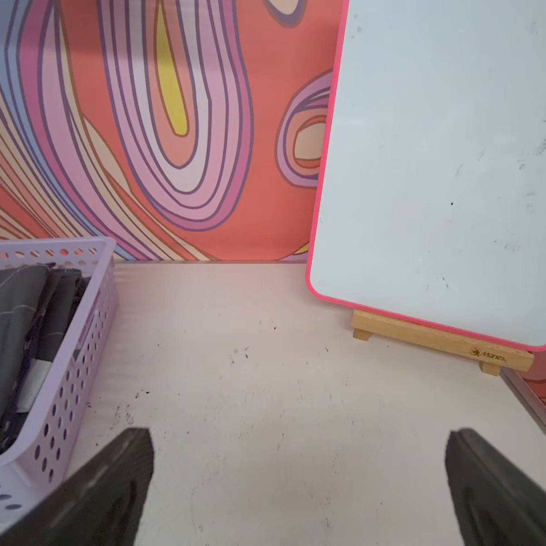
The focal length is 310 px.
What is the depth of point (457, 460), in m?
0.094
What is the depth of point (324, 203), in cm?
32.5
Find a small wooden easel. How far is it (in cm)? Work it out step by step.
Pixel: (440, 340)
Edges: (351, 323), (529, 367)
Span in pixels = sqrt((529 - 351)^2 + (367 - 323)^2) = 183 px
Real span ≈ 20.5 cm
Depth = focal length * real span / span in pixels = 310 * 20.5 / 183 = 34.7 cm
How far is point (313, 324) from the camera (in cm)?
41.4
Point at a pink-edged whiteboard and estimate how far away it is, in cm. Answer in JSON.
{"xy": [497, 165], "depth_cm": 28.1}
